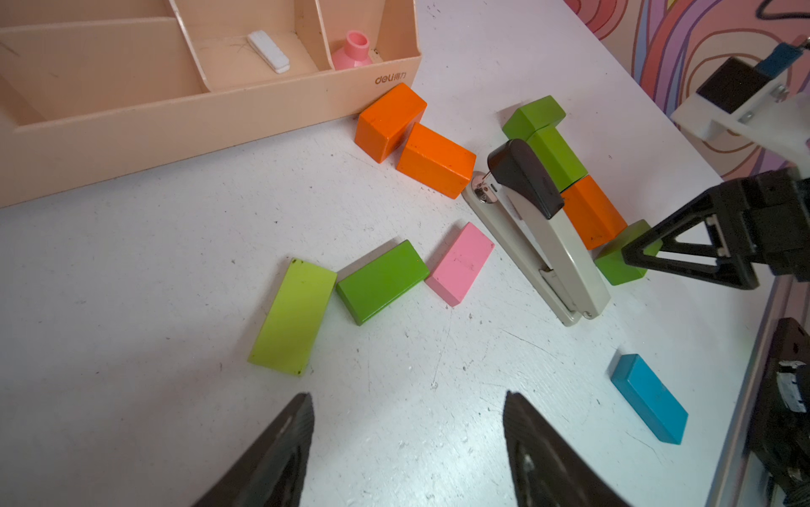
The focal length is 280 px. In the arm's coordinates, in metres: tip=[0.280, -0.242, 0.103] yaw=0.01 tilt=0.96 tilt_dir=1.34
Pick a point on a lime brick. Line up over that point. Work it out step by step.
Lime brick: pixel (620, 273)
Going straight down, the gripper lands at: (359, 404)
Gap right in the image ≈ 0.237 m
Gap up in the image ≈ 0.102 m
Image right, in the arm's axes = (cos(yaw), sin(yaw)) = (cos(0.01), sin(0.01)) = (1.000, 0.010)
Image up, in the arm's axes = (-sin(yaw), cos(yaw)) = (-0.010, 1.000)
Move = gap right · image right + gap up · image up = 0.237 · (1.000, 0.010) + 0.102 · (-0.010, 1.000) = (0.236, 0.104) m
Goal = tip + move = (0.280, -0.242) + (0.236, 0.104) = (0.516, -0.138) m
Distance to move = √(0.236² + 0.104²) = 0.258 m
Lined up before the move (within 0.02 m)? 0.258 ≥ 0.02, so no
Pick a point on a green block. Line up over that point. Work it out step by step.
Green block: pixel (369, 289)
Going straight down, the gripper lands at: (359, 404)
Gap right in the image ≈ -0.001 m
Gap up in the image ≈ 0.062 m
Image right, in the arm's axes = (cos(yaw), sin(yaw)) = (cos(0.01), sin(0.01)) = (1.000, 0.010)
Image up, in the arm's axes = (-sin(yaw), cos(yaw)) = (-0.010, 1.000)
Move = gap right · image right + gap up · image up = -0.001 · (1.000, 0.010) + 0.062 · (-0.010, 1.000) = (-0.002, 0.062) m
Goal = tip + move = (0.280, -0.242) + (-0.002, 0.062) = (0.278, -0.180) m
Distance to move = √((-0.002)² + 0.062²) = 0.062 m
Lined up before the move (within 0.02 m)? 0.062 ≥ 0.02, so no
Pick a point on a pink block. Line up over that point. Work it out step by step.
Pink block: pixel (457, 271)
Going straight down, the gripper lands at: (359, 404)
Gap right in the image ≈ 0.063 m
Gap up in the image ≈ 0.081 m
Image right, in the arm's axes = (cos(yaw), sin(yaw)) = (cos(0.01), sin(0.01)) = (1.000, 0.010)
Image up, in the arm's axes = (-sin(yaw), cos(yaw)) = (-0.010, 1.000)
Move = gap right · image right + gap up · image up = 0.063 · (1.000, 0.010) + 0.081 · (-0.010, 1.000) = (0.062, 0.082) m
Goal = tip + move = (0.280, -0.242) + (0.062, 0.082) = (0.342, -0.160) m
Distance to move = √(0.062² + 0.082²) = 0.103 m
Lined up before the move (within 0.02 m)? 0.103 ≥ 0.02, so no
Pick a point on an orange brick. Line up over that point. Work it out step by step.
Orange brick: pixel (386, 122)
Going straight down, the gripper lands at: (359, 404)
Gap right in the image ≈ 0.001 m
Gap up in the image ≈ 0.184 m
Image right, in the arm's axes = (cos(yaw), sin(yaw)) = (cos(0.01), sin(0.01)) = (1.000, 0.010)
Image up, in the arm's axes = (-sin(yaw), cos(yaw)) = (-0.010, 1.000)
Move = gap right · image right + gap up · image up = 0.001 · (1.000, 0.010) + 0.184 · (-0.010, 1.000) = (-0.001, 0.184) m
Goal = tip + move = (0.280, -0.242) + (-0.001, 0.184) = (0.279, -0.058) m
Distance to move = √((-0.001)² + 0.184²) = 0.184 m
Lined up before the move (within 0.02 m)? 0.184 ≥ 0.02, so no
